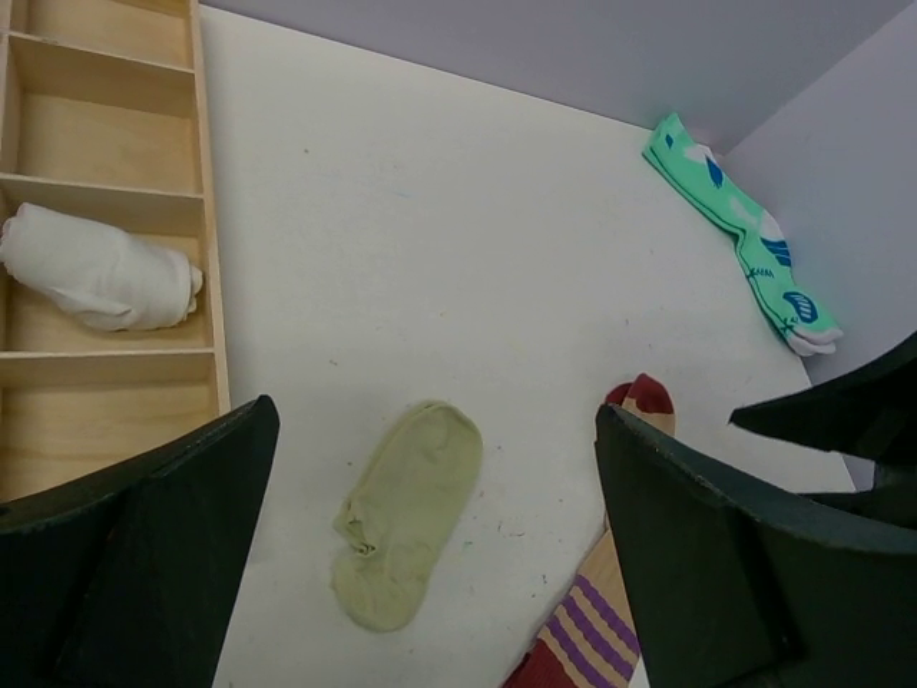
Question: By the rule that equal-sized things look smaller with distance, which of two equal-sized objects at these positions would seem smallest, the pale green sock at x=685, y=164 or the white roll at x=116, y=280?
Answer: The pale green sock.

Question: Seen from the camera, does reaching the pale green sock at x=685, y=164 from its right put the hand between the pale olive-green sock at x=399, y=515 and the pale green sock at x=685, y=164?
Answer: No.

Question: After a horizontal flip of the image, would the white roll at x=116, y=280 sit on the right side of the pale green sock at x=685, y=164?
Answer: Yes.

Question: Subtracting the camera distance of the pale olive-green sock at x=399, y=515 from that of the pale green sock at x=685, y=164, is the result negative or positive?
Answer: Positive.

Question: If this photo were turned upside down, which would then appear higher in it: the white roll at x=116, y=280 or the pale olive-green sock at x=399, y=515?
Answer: The pale olive-green sock.

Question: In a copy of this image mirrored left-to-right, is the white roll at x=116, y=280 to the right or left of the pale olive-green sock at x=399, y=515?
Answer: Right.

